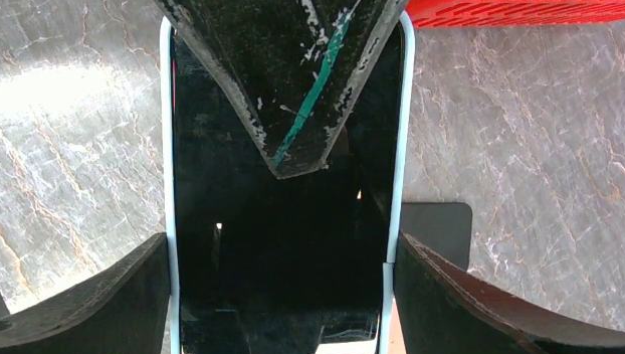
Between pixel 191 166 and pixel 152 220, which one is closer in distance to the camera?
pixel 191 166

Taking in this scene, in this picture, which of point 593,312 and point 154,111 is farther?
point 593,312

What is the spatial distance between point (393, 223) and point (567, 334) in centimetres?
7.3

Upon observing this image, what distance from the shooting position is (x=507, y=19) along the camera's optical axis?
1.192 ft

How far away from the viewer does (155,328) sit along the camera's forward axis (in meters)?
0.117

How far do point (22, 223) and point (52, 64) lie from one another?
11.5 centimetres

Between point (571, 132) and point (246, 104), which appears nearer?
point (246, 104)

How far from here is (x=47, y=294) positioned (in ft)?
0.994

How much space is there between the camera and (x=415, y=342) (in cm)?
12.1

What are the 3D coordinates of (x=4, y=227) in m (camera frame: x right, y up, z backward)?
(-0.218, -0.036, -0.292)

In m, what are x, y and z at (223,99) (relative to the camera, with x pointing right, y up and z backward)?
(-0.027, 0.023, -0.128)

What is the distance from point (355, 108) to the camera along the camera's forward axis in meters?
0.131

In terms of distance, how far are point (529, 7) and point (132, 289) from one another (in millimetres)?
321

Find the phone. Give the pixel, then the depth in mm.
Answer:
[277,353], 144 mm

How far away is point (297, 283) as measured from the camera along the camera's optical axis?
139 millimetres

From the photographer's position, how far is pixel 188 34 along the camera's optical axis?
8.3 cm

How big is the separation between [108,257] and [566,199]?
0.437 meters

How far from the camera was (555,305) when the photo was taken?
1.508ft
